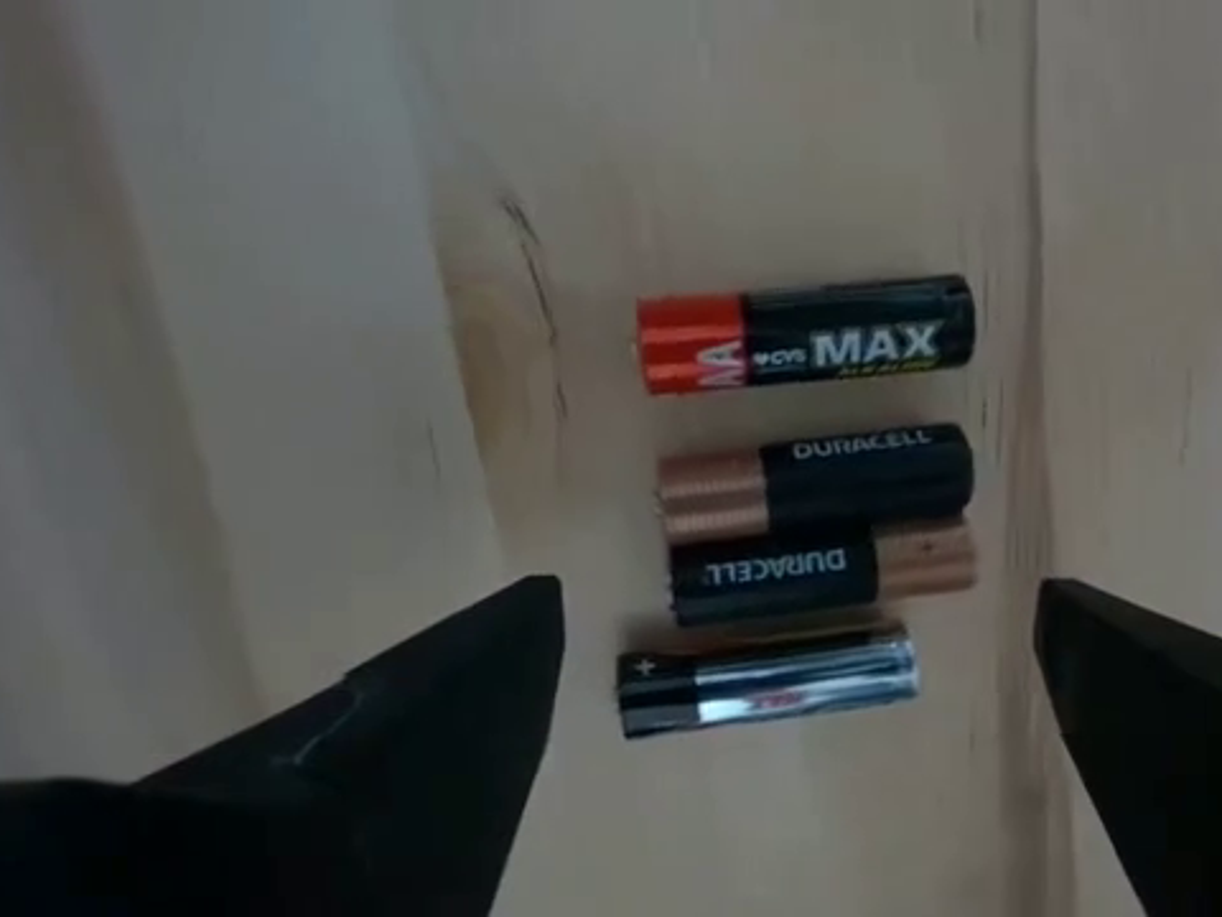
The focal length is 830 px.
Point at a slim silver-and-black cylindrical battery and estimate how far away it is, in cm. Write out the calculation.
Pixel: (846, 671)
Edges: (618, 697), (911, 658)
Apparent span = √((911 − 618)² + (697 − 658)²) = 296 px
Real span ≈ 4.9 cm
Distance from the camera = focal length × real span / apparent span = 830 × 4.9 / 296 = 13.7 cm
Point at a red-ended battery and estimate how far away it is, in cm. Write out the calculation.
Pixel: (889, 327)
Edges: (639, 347), (974, 322)
Apparent span = √((974 − 639)² + (347 − 322)²) = 336 px
Real span ≈ 4.9 cm
Distance from the camera = focal length × real span / apparent span = 830 × 4.9 / 336 = 12.1 cm
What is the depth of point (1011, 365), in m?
0.135
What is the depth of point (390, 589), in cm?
13.8
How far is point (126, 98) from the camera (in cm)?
11.4
